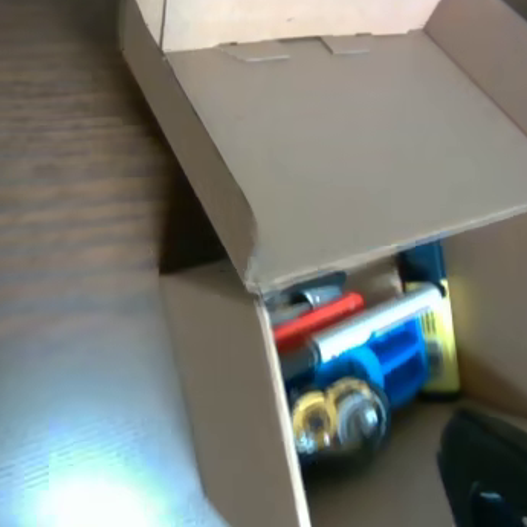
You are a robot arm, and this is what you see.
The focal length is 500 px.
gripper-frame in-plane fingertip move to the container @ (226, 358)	12 millimeters to the right / 59 millimeters down
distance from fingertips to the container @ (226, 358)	113 millimeters
